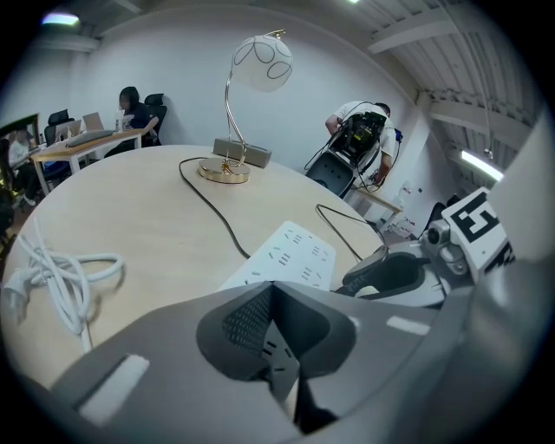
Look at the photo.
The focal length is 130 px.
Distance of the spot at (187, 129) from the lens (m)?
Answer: 1.253m
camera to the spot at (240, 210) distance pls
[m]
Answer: 0.227m
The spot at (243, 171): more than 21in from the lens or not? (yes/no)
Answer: No
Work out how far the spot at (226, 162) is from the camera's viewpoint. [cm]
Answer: 33.0cm
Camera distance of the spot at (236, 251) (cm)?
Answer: 15.4cm
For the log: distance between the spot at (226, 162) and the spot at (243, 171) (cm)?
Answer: 5.4cm
